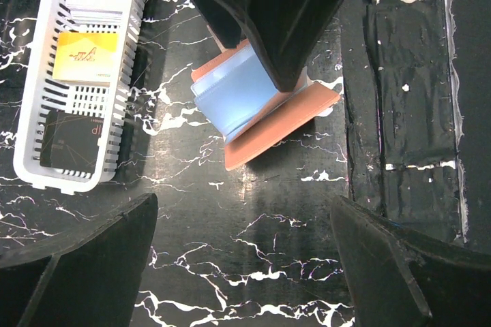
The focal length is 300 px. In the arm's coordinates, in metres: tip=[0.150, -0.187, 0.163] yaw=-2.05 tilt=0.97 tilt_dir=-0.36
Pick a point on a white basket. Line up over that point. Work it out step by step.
White basket: pixel (86, 100)
Where the gripper would land: (270, 196)
Gap right in the picture ≈ -0.210 m
Gap up in the picture ≈ 0.109 m
Picture right, in the arm's axes = (cos(yaw), sin(yaw)) = (cos(-2.05), sin(-2.05)) = (-0.461, -0.887)
Picture up, in the arm's axes = (-sin(yaw), cos(yaw)) = (0.887, -0.461)
Move = gap right × picture right + gap up × picture up = -0.210 × (-0.461, -0.887) + 0.109 × (0.887, -0.461) = (0.193, 0.136) m
Goal = tip + move = (0.150, -0.187) + (0.193, 0.136) = (0.343, -0.051) m
Distance to move = √(0.193² + 0.136²) = 0.236 m
Lined up before moving (within 0.02 m)? 0.236 ≥ 0.02, so no
